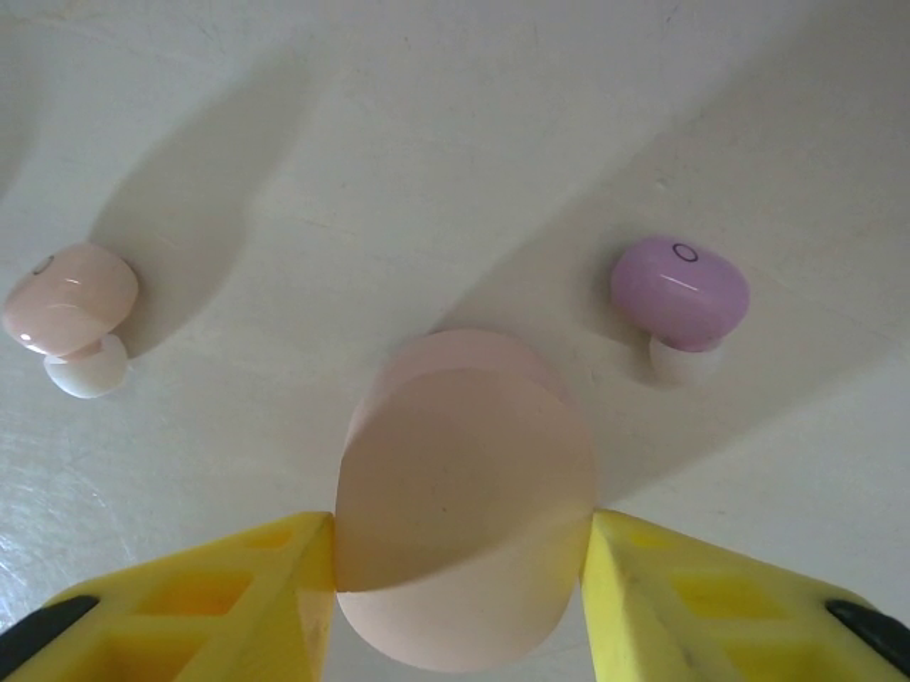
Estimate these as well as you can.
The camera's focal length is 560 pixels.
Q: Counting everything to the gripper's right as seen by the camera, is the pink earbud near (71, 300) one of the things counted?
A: no
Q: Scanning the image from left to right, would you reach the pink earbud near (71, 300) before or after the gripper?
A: before
